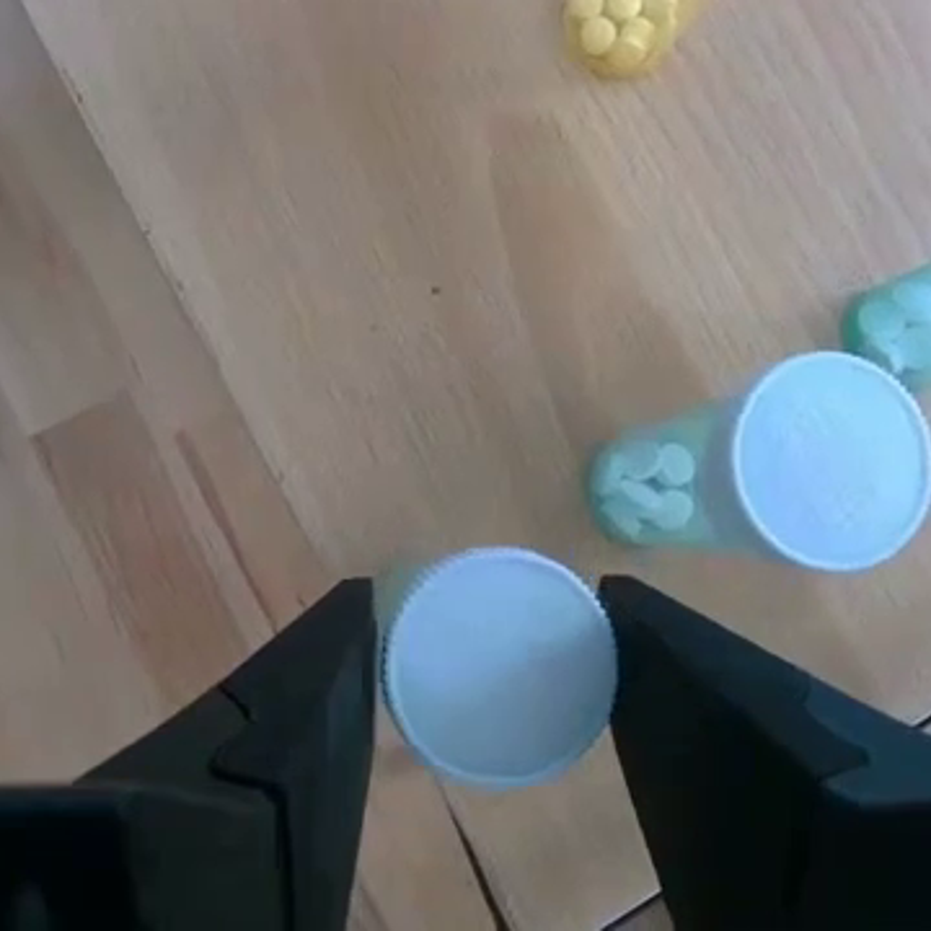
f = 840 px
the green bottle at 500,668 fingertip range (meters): 0.017
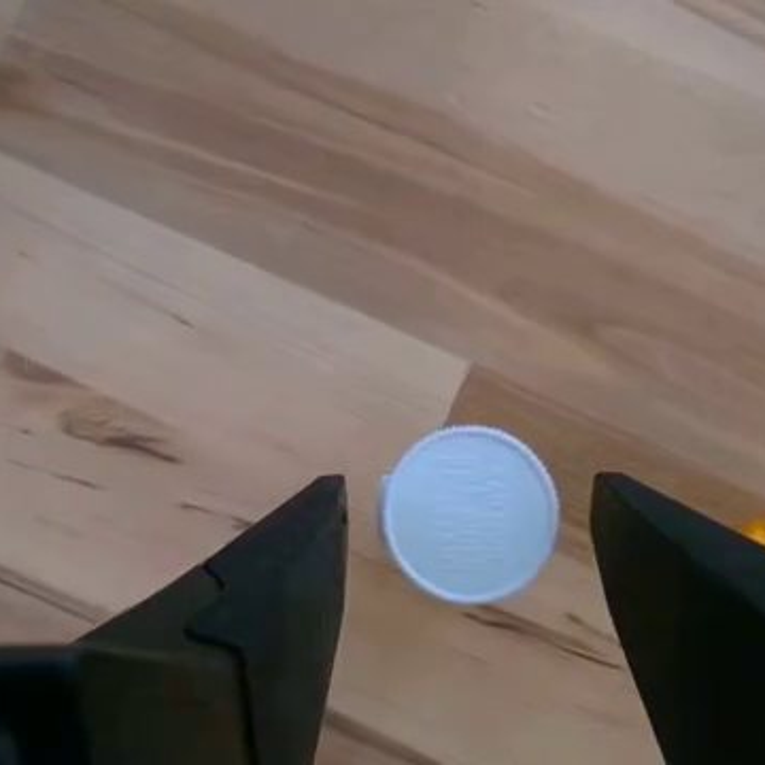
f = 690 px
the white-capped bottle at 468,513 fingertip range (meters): 0.010
